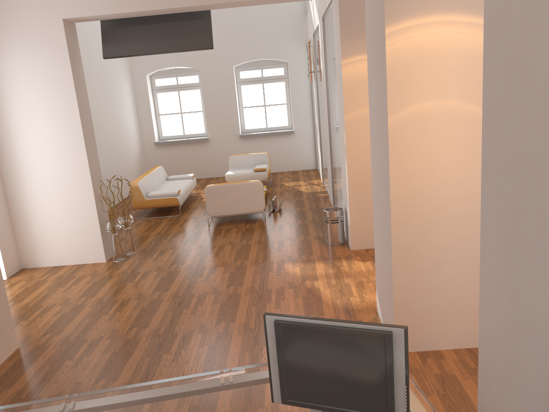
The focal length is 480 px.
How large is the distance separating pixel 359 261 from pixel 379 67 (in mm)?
2684

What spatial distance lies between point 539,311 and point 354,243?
446 centimetres

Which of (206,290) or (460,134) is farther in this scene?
(206,290)

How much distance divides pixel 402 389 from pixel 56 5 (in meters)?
5.65

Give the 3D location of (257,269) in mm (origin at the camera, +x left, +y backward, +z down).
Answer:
(201, -5483, 727)

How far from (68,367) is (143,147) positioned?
8655 mm

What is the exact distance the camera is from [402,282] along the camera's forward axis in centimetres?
341

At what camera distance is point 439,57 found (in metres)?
3.05

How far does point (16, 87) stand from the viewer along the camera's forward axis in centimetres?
568

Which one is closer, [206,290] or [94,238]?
[206,290]

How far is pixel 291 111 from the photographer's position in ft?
37.8

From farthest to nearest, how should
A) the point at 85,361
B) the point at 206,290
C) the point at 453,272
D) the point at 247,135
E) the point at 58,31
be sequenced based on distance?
the point at 247,135, the point at 58,31, the point at 206,290, the point at 85,361, the point at 453,272

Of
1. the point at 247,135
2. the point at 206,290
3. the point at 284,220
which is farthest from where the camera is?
the point at 247,135

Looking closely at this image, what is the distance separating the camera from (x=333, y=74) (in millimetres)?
6392

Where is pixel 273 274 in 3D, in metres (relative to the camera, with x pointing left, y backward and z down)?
(0.01, -5.26, 0.76)

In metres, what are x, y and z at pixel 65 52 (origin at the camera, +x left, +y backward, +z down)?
(2.45, -5.58, -1.80)

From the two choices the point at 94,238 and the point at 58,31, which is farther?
the point at 94,238

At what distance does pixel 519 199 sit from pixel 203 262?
4.77 metres

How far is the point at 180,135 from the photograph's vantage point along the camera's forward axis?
1204cm

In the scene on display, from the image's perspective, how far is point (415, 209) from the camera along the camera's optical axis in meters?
3.28

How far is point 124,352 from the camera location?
3904 millimetres

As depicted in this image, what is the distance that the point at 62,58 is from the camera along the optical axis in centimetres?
560

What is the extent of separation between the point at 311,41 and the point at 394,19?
7.48 meters
